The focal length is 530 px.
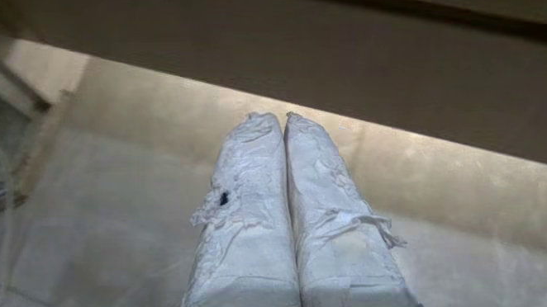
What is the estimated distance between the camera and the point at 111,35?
2.323 feet

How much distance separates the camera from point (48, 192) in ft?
3.104

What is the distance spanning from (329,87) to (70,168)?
0.539 metres

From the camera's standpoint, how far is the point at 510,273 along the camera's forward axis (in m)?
0.833

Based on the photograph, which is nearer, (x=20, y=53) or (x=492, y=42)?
(x=492, y=42)

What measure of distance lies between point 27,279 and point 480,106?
76.0 cm

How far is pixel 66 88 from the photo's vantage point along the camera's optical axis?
3.235 feet

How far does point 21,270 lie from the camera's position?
2.958 ft

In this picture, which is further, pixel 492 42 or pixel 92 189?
pixel 92 189

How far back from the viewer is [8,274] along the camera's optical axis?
901 mm

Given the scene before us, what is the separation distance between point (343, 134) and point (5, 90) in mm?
572

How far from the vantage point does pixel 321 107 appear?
0.726m

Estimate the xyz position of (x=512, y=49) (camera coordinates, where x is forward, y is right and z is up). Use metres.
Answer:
(0.488, 0.207, 0.091)

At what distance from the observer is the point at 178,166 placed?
0.941 meters

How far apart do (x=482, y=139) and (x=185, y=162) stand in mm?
490

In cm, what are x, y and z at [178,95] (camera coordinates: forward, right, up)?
(98.8, -17.7, 10.7)

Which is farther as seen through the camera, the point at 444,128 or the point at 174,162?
the point at 174,162
